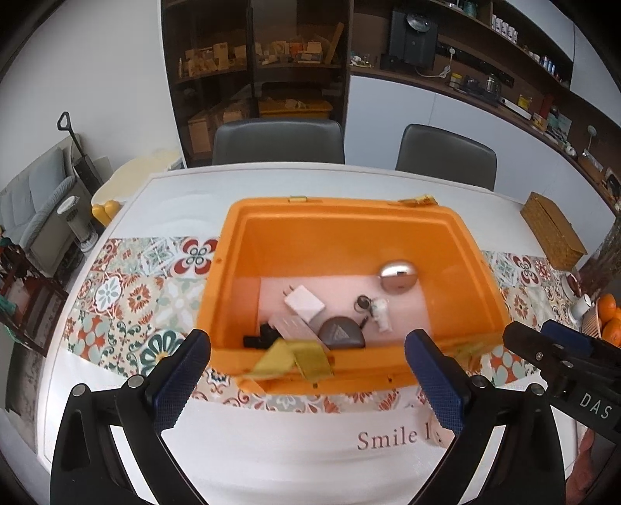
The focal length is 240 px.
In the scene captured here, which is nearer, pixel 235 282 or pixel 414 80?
pixel 235 282

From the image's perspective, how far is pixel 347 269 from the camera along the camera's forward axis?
0.350 m

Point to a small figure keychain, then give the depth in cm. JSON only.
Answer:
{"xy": [379, 313], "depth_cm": 30.4}

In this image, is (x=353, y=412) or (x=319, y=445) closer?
(x=319, y=445)

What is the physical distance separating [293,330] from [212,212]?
13.72 inches

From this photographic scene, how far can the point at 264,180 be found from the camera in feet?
1.851

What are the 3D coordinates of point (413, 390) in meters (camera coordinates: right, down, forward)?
(0.143, 0.169, 0.266)

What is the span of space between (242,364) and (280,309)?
17.8 centimetres

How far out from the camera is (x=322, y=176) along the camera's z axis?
0.581 metres

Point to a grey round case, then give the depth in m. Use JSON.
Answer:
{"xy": [342, 333], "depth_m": 0.277}

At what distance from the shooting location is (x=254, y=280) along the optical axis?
318 millimetres

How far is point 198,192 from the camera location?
537mm

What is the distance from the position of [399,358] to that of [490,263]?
0.421 m

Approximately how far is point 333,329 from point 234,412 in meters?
0.165

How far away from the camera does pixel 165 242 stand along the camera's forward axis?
0.427 metres

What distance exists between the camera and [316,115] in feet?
3.319

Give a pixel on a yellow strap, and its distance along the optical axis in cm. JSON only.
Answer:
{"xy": [295, 359], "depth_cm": 15.0}

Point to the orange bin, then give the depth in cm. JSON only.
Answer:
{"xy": [342, 233], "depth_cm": 29.5}

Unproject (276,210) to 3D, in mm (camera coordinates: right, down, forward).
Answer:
(-37, -63, 274)

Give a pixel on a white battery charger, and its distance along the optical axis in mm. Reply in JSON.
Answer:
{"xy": [304, 303], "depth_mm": 312}

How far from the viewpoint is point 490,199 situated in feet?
1.906

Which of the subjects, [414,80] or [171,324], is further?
[414,80]
